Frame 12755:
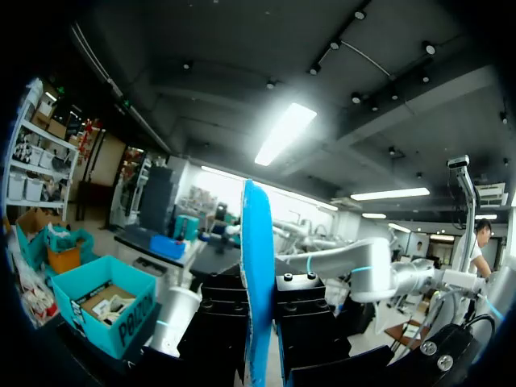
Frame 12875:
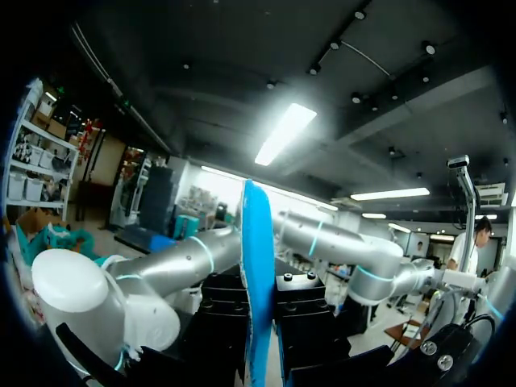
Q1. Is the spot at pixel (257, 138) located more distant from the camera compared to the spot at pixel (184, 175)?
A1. No

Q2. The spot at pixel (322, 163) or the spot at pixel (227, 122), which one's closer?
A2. The spot at pixel (227, 122)

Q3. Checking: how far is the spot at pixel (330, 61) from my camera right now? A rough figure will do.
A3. 5 feet

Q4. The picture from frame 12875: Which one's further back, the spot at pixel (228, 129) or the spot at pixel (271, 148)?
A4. The spot at pixel (228, 129)

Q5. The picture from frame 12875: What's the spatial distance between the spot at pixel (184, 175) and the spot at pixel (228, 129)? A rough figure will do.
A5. 10 feet

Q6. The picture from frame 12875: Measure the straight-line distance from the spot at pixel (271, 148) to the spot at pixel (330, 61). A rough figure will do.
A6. 6 feet

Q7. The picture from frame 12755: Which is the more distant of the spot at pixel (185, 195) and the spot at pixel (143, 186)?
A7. The spot at pixel (185, 195)

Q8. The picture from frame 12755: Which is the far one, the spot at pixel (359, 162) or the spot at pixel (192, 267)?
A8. The spot at pixel (359, 162)

